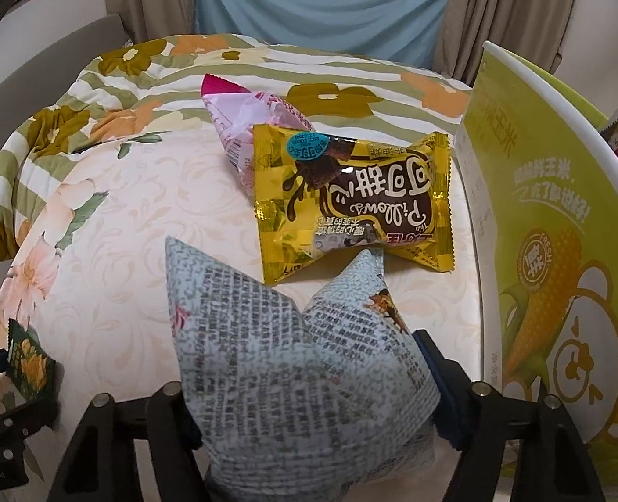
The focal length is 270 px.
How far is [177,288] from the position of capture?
0.08 metres

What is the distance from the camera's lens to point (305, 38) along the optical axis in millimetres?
994

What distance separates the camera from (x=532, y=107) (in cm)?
9.3

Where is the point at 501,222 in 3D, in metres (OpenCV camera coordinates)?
(0.117, -0.019, 0.135)

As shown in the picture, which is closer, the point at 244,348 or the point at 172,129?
the point at 244,348

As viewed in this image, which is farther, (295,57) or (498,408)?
(295,57)

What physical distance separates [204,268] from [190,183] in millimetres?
143

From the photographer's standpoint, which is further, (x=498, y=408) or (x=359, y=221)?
(x=359, y=221)

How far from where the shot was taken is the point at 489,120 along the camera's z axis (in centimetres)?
15.4

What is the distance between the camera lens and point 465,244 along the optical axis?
0.18 m

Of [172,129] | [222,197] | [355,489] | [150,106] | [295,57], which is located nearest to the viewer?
[355,489]

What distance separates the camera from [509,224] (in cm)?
12.5

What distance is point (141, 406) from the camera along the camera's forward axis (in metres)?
0.07

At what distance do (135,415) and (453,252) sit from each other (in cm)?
18.9

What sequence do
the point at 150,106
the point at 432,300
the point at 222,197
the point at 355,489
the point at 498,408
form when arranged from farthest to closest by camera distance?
1. the point at 150,106
2. the point at 222,197
3. the point at 432,300
4. the point at 355,489
5. the point at 498,408

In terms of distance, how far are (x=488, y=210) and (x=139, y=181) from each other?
281 millimetres

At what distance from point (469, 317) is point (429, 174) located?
9.5 centimetres

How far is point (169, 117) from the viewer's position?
1.876ft

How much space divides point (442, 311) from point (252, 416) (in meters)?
0.13

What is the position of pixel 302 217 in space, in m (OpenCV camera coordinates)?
(-0.003, -0.017, 0.133)

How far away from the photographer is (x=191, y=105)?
592 millimetres

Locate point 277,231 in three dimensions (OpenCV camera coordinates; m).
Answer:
(-0.016, -0.010, 0.136)
